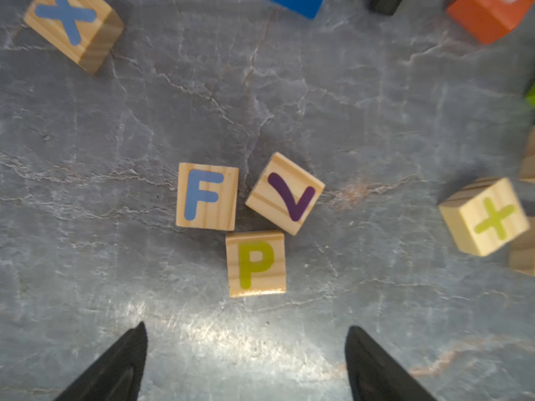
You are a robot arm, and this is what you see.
Is the gap between the fingertips and the orange-red block at [489, 15] smaller than 10 cm? nope
Q: in the gripper frame, how should the end effector translate to align with the plus-sign block at [77, 22]? A rough figure will do. Reply in plain English. 7 cm left and 11 cm up should do it.
Does the TCP fall short of the plus-sign block at [77, 22] after 18 cm along its heading? nope
